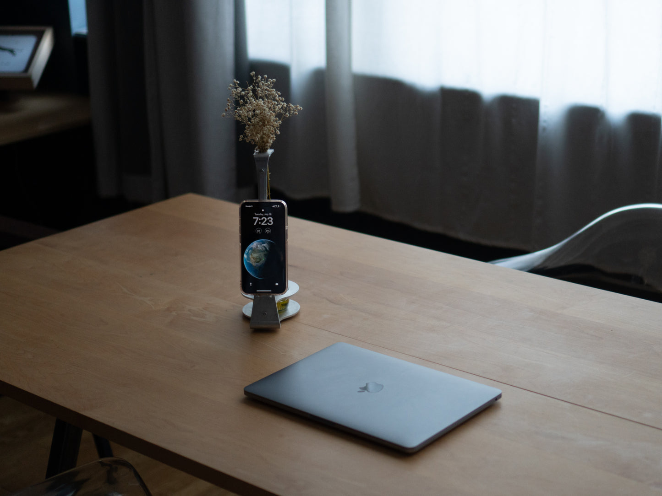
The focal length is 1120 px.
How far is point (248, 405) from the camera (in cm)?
158.5
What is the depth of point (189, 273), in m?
2.00
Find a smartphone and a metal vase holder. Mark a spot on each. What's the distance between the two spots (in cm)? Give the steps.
Smartphone: pixel (263, 246), depth ≈ 179.5 cm
Metal vase holder: pixel (269, 302), depth ≈ 180.0 cm
Offset in the image plane ≈ 9.0 cm
Depth offset = 180.0 − 179.5 = 0.5 cm
Straight-line distance = √(offset in the image plane² + depth offset²) = √(9.0² + 0.5²) = 9.0 cm
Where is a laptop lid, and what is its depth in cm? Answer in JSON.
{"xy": [374, 396], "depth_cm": 157.9}
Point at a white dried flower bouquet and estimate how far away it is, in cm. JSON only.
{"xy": [259, 111], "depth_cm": 173.4}
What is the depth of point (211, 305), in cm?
187.3
